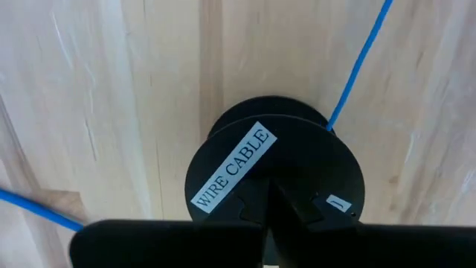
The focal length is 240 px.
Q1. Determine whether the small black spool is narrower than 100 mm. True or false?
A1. true

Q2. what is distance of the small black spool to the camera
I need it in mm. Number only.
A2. 87

